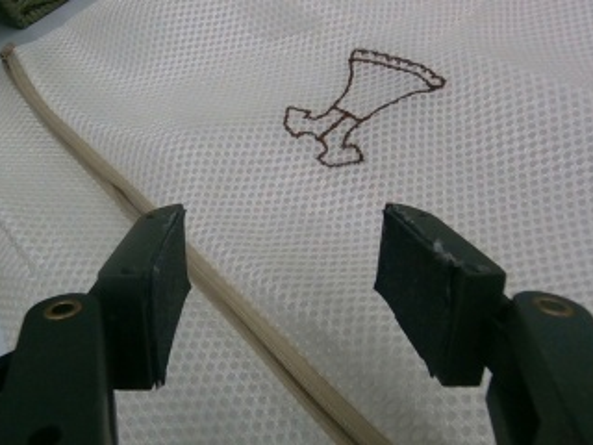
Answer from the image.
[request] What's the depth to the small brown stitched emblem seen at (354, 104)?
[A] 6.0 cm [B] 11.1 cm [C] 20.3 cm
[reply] C
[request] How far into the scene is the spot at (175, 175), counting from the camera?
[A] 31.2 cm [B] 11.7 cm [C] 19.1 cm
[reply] C
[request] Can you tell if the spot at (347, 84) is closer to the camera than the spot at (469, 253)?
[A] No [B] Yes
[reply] A
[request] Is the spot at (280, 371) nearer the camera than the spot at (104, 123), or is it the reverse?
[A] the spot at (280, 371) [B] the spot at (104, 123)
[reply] A
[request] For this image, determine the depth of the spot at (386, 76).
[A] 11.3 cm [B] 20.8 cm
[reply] B
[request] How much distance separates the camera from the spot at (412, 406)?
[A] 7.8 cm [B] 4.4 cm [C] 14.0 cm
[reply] C
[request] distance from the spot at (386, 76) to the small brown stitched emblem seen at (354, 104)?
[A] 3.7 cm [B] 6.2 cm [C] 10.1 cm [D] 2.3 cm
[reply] D
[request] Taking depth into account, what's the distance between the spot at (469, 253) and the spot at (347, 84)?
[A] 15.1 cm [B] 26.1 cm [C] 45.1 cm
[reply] A
